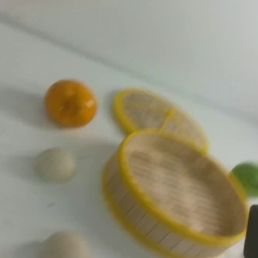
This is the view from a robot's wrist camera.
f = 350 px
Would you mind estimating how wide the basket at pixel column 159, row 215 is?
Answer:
around 19.1 cm
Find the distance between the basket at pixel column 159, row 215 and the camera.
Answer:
around 40.5 cm
